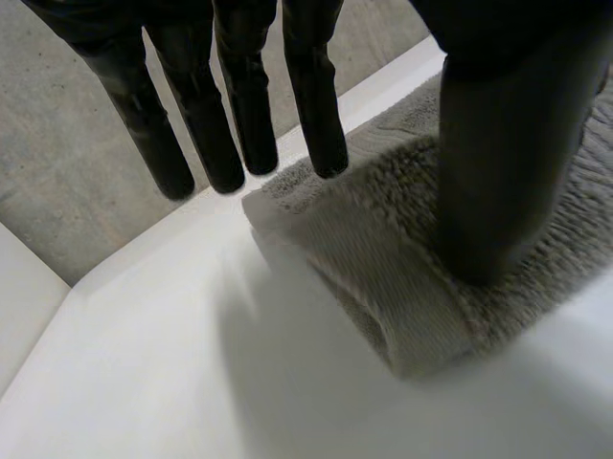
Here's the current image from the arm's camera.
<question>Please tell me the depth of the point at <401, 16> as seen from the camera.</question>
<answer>approx. 570 mm</answer>
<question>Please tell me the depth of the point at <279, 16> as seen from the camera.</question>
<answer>approx. 515 mm</answer>
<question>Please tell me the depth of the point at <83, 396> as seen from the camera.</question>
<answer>approx. 235 mm</answer>
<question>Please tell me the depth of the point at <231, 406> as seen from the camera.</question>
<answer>approx. 160 mm</answer>
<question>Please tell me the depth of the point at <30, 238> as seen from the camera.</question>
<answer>approx. 496 mm</answer>
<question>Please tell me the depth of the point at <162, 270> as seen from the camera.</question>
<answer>approx. 348 mm</answer>
